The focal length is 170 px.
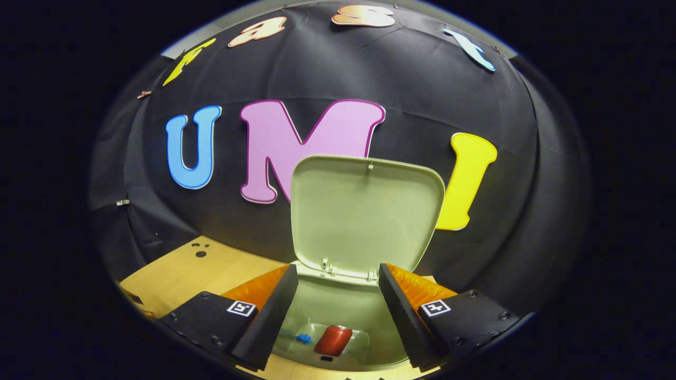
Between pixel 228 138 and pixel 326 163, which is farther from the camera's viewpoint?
pixel 228 138

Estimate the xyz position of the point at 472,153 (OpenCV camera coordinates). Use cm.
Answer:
(32.5, -11.6, 30.2)

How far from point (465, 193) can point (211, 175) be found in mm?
734

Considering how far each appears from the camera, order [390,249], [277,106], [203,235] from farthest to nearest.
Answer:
[203,235], [277,106], [390,249]

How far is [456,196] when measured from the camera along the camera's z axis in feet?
1.172

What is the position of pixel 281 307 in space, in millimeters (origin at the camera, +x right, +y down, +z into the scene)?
(-38, 84, 84)

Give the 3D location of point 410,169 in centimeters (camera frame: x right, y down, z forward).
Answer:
(8.2, -3.4, 17.8)

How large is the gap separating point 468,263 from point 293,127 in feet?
2.538

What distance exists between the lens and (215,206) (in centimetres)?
47.5

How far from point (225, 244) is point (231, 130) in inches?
22.96

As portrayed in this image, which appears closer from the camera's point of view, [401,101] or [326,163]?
[326,163]

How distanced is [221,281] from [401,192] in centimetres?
65.8

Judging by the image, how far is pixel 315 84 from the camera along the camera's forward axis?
0.302m

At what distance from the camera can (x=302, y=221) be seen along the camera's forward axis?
225mm

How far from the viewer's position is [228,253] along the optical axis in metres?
0.605

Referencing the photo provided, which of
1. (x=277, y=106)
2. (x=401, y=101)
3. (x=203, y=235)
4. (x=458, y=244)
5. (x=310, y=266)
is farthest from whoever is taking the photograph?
(x=203, y=235)

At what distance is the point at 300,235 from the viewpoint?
0.233 meters

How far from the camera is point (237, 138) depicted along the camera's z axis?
0.367 meters

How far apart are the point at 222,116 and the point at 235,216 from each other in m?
0.361

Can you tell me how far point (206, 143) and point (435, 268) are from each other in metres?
0.901

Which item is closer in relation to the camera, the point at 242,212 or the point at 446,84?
the point at 446,84

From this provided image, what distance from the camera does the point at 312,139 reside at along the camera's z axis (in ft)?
1.147

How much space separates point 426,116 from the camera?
0.979 feet
